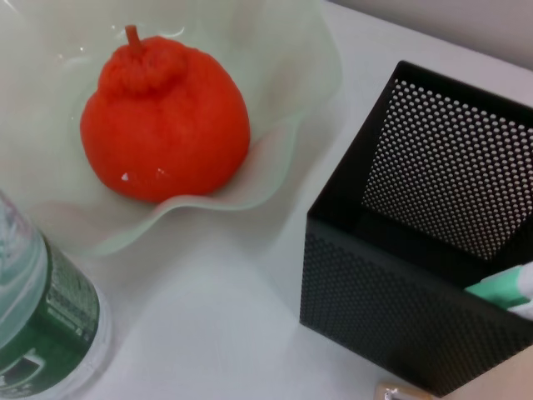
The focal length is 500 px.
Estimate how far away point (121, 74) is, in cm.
23.5
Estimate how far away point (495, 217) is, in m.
0.215
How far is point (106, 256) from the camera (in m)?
0.263
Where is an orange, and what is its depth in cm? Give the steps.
Position in the image: (162, 121)
Opposite edges: (94, 94), (244, 158)
Size in the image = √((244 − 94)² + (158 − 94)²) = 163 px
True size ≈ 8.0 cm
Depth = focal length × true size / size in the image = 500 × 8.0 / 163 = 24.5 cm
